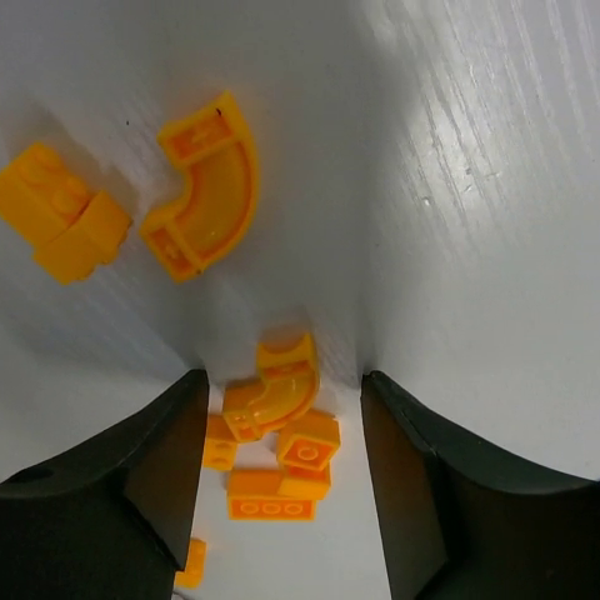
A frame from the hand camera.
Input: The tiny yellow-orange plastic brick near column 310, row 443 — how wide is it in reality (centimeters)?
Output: 1.9 cm
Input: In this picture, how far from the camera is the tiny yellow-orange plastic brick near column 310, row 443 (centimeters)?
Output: 15.4 cm
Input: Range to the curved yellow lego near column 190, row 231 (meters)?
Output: 0.111 m
